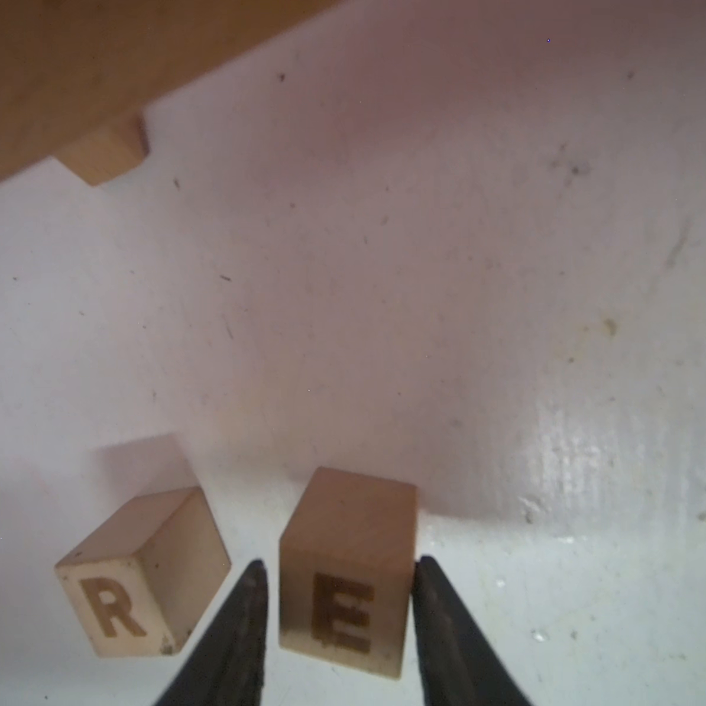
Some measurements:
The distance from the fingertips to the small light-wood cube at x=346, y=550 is 1.3 cm.
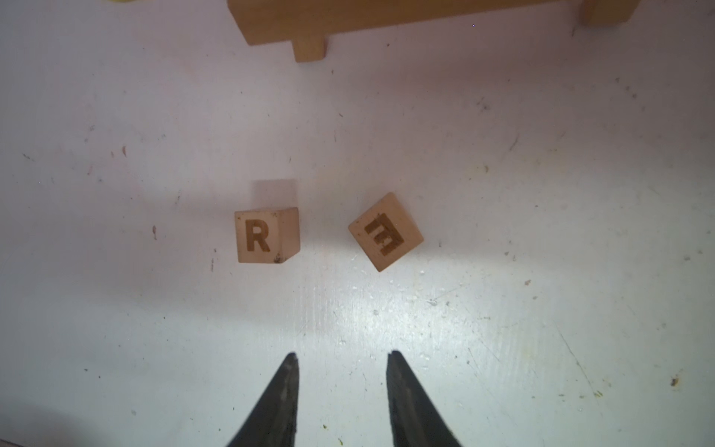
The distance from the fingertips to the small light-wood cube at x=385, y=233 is 6.5 cm.
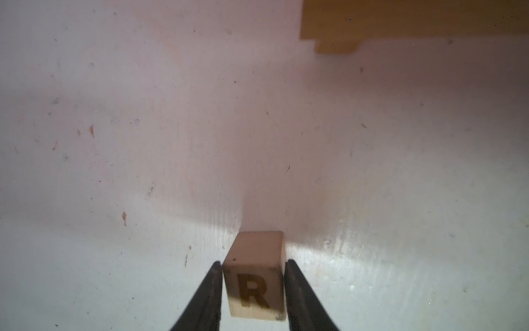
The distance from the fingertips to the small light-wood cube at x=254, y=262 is 1.5 cm.
